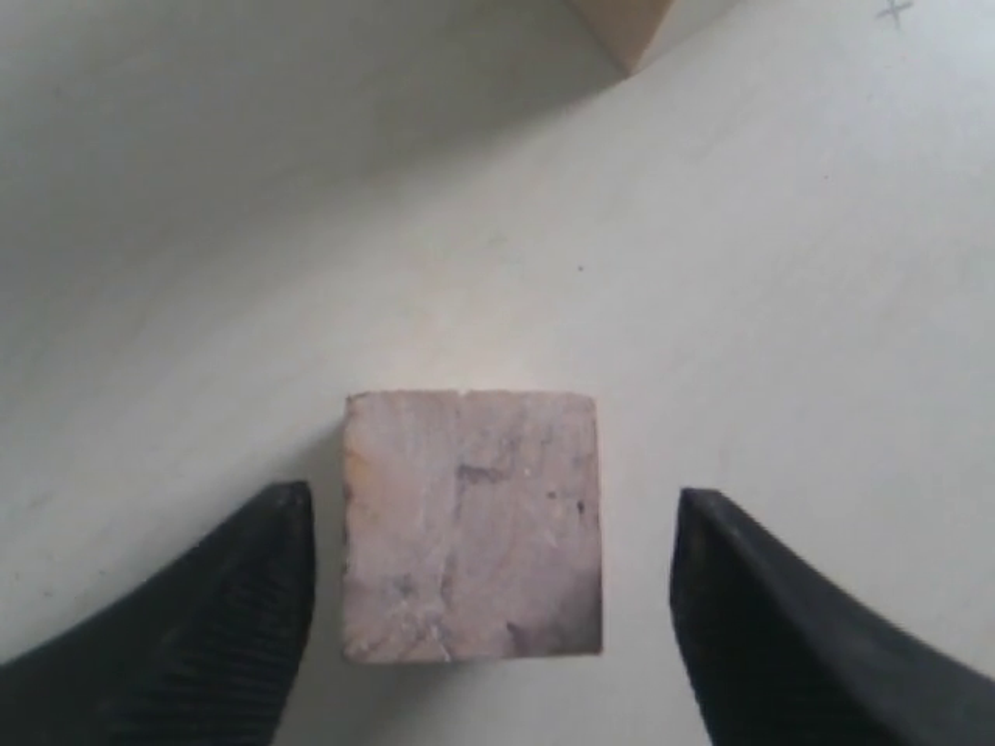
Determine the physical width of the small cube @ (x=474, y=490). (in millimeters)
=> Maybe 38 mm.
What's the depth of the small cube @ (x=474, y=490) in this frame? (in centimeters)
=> I'd say 11.4 cm.
